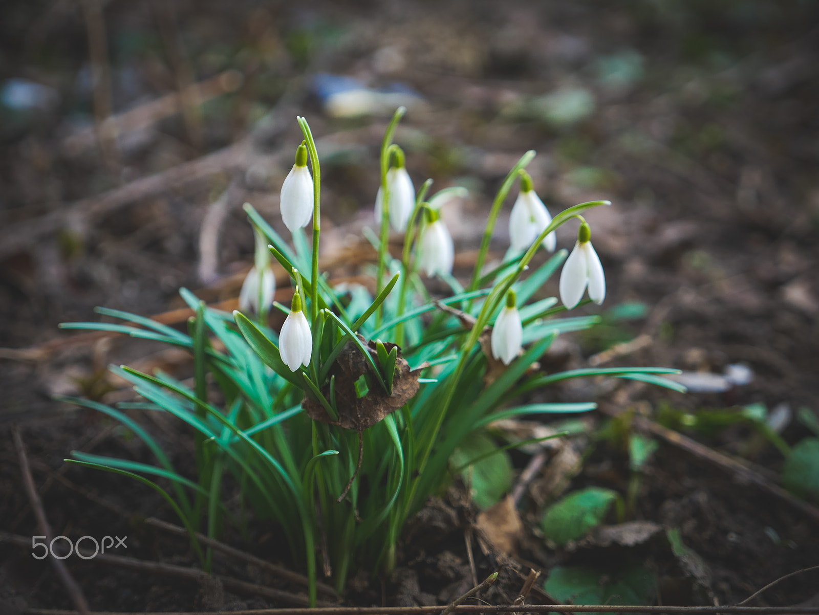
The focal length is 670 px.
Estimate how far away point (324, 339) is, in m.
0.210
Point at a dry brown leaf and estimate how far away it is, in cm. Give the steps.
Pixel: (373, 398)
Edges: (308, 414), (424, 365)
Size in the image = √((424 - 308)² + (414 - 365)²) = 126 px
Physical size ≈ 3.8 cm
Distance = focal length · physical size / size in the image = 670 · 3.8 / 126 = 20.2 cm
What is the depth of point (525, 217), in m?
0.235
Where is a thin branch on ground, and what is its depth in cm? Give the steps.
Pixel: (240, 554)
Edges: (147, 518), (335, 594)
Size in the image = √((335 - 147)² + (594 - 518)²) = 203 px
Physical size ≈ 7.0 cm
Distance = focal length · physical size / size in the image = 670 · 7.0 / 203 = 23.1 cm
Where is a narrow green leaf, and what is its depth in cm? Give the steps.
Pixel: (586, 373)
Edges: (518, 388), (678, 370)
Size in the image = √((678 - 518)² + (388 - 370)²) = 161 px
Physical size ≈ 5.7 cm
Distance = focal length · physical size / size in the image = 670 · 5.7 / 161 = 23.7 cm
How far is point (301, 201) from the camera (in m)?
0.196
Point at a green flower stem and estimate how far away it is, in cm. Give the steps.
Pixel: (479, 329)
Edges: (403, 511), (580, 204)
Size in the image = √((580 - 403)² + (511 - 204)²) = 354 px
Physical size ≈ 11.2 cm
Distance = focal length · physical size / size in the image = 670 · 11.2 / 354 = 21.2 cm
